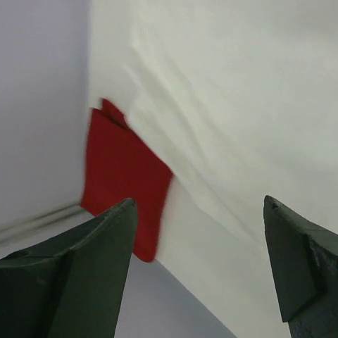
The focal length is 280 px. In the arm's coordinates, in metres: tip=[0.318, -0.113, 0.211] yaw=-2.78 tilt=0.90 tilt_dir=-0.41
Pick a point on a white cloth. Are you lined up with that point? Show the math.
White cloth: pixel (271, 106)
Going straight down, the gripper lands at: (324, 147)
Gap right in the picture ≈ -0.060 m
Gap up in the picture ≈ 0.040 m
Picture right, in the arm's axes = (cos(yaw), sin(yaw)) = (cos(-2.78), sin(-2.78)) = (-0.935, -0.354)
Picture up, in the arm's axes = (-sin(yaw), cos(yaw)) = (0.354, -0.935)
Move = gap right · picture right + gap up · picture up = -0.060 · (-0.935, -0.354) + 0.040 · (0.354, -0.935) = (0.070, -0.016) m
New position = tip + move = (0.318, -0.113) + (0.070, -0.016) = (0.388, -0.129) m
Length of the move = √(0.070² + (-0.016)²) = 0.072 m
Lined up (within 0.02 m)? 0.072 ≥ 0.02, so no
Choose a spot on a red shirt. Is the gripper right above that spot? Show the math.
Red shirt: pixel (120, 176)
Going straight down, the gripper lands at: (324, 147)
Gap right in the picture ≈ -0.333 m
Gap up in the picture ≈ -0.095 m
Picture right, in the arm's axes = (cos(yaw), sin(yaw)) = (cos(-2.78), sin(-2.78)) = (-0.935, -0.354)
Picture up, in the arm's axes = (-sin(yaw), cos(yaw)) = (0.354, -0.935)
Move = gap right · picture right + gap up · picture up = -0.333 · (-0.935, -0.354) + (-0.095) · (0.354, -0.935) = (0.278, 0.207) m
New position = tip + move = (0.318, -0.113) + (0.278, 0.207) = (0.596, 0.094) m
Length of the move = √(0.278² + 0.207²) = 0.347 m
Lined up (within 0.02 m)? 0.347 ≥ 0.02, so no
